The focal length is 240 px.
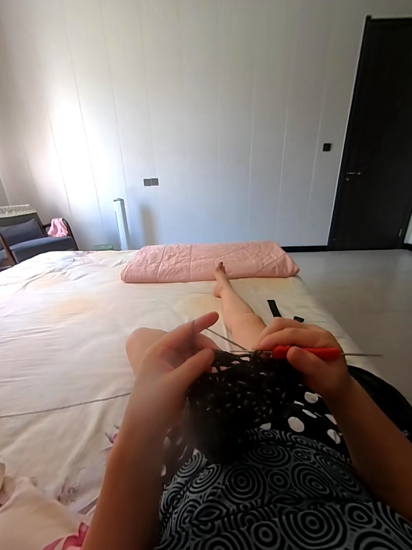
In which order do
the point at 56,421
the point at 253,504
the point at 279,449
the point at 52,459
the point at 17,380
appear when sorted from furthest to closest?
the point at 17,380 → the point at 56,421 → the point at 52,459 → the point at 279,449 → the point at 253,504

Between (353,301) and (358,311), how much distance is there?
0.267 feet

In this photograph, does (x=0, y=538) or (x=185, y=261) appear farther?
(x=185, y=261)

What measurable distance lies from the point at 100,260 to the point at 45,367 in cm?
95.6

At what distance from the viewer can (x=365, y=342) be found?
71.94 inches

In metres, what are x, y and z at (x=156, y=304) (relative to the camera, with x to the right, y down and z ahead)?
(-0.221, 0.131, 1.069)

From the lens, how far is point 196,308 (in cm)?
103.3

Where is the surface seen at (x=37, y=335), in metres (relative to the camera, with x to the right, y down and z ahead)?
(-0.603, 0.217, 0.861)

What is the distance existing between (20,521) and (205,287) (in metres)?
0.913

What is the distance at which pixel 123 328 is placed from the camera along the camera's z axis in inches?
35.97

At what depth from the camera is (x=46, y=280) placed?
1315mm

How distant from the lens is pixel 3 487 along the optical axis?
444mm

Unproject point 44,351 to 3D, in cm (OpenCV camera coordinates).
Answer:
(-52.9, 25.1, 78.6)

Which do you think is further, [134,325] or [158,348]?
[134,325]

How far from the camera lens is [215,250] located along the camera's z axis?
4.981 ft

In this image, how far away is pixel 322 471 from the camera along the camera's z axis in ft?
0.908

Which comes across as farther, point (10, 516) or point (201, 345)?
point (10, 516)

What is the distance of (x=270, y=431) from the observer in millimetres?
337

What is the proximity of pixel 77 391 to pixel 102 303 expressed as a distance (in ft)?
1.560

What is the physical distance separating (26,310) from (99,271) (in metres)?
0.433

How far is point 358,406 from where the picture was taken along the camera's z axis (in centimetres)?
26.2

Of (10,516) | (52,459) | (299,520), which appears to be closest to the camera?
(299,520)

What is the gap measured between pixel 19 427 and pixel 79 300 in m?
0.610
